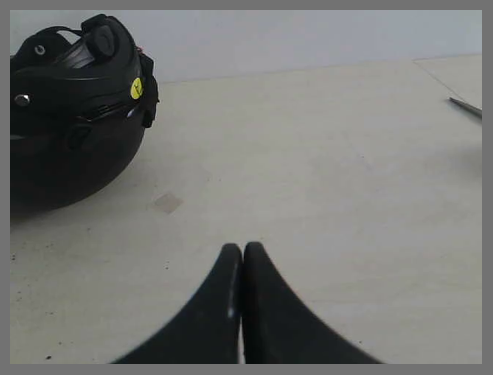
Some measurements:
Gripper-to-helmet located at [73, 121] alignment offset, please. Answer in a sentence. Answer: Adjust 137 mm to the left and 6 mm up.
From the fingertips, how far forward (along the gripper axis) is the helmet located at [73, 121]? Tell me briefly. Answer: Something like 193 mm.
